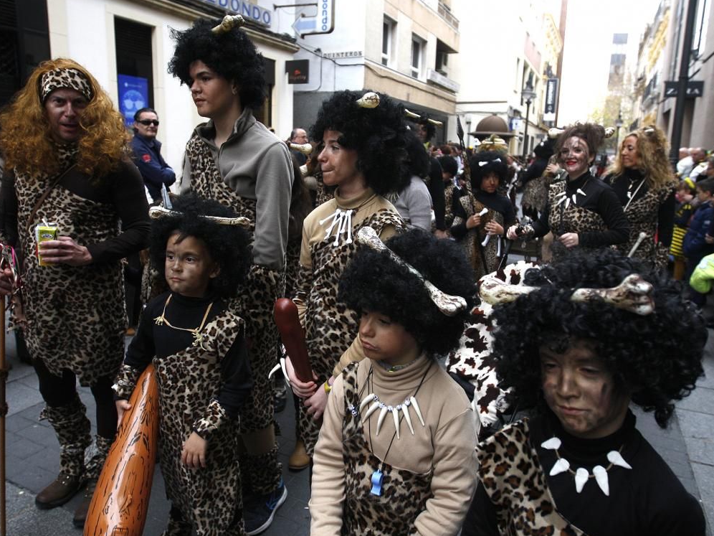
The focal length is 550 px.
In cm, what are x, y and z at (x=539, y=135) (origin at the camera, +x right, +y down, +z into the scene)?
(1688, -1229, 5140)

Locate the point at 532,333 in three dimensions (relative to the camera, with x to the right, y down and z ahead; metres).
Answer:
(0.48, 0.18, 1.52)

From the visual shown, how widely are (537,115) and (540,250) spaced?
155 feet

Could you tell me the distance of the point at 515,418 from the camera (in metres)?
2.37

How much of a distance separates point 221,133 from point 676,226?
315 inches

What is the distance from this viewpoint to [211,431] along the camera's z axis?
2.19 metres

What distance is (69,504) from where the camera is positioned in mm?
2941

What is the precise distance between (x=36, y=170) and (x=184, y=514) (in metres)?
1.80

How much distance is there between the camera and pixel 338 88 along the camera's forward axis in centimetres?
1719

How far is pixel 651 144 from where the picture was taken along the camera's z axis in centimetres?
489

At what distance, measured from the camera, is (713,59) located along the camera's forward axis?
17.5 meters

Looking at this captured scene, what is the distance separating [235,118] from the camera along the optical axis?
2825mm

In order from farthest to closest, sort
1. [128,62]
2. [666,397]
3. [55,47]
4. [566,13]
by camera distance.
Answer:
1. [566,13]
2. [128,62]
3. [55,47]
4. [666,397]

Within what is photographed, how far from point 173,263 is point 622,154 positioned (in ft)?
14.0

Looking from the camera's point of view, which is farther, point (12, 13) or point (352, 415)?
point (12, 13)

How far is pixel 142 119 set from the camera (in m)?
6.27

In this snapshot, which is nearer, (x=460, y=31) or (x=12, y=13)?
(x=12, y=13)

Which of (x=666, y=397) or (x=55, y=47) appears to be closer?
(x=666, y=397)

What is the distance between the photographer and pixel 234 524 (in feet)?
8.00

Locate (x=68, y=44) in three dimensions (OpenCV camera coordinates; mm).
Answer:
(-4935, -3812, 9234)

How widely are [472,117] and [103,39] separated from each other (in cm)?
2528

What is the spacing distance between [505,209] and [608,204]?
180 centimetres

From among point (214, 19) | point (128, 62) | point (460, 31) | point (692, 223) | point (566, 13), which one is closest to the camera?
point (214, 19)
